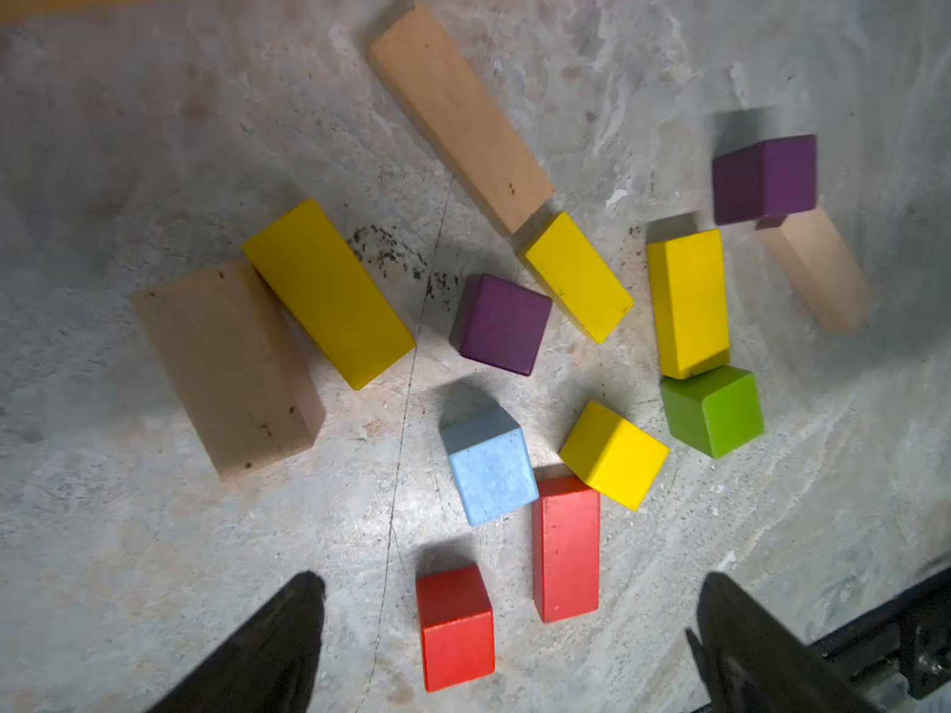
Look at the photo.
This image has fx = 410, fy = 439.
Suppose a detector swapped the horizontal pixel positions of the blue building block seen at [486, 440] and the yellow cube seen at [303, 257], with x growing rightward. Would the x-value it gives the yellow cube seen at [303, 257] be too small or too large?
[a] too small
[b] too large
b
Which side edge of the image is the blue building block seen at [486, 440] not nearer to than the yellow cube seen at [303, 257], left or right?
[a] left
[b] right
a
